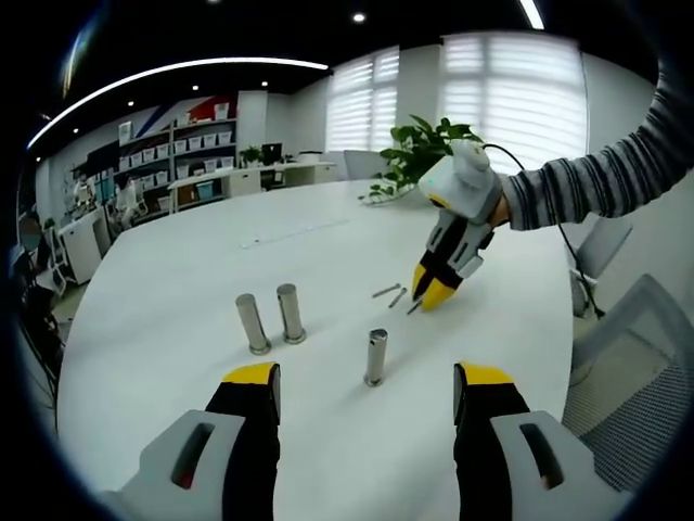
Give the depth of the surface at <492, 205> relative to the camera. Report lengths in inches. 8.5 in
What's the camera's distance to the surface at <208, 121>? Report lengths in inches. 129.0 in
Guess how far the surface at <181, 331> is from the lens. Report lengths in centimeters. 21.7 cm
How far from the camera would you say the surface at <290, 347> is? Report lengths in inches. 8.9 in
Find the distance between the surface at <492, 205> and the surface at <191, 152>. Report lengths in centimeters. 531.3 cm
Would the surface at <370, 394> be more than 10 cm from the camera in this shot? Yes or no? Yes
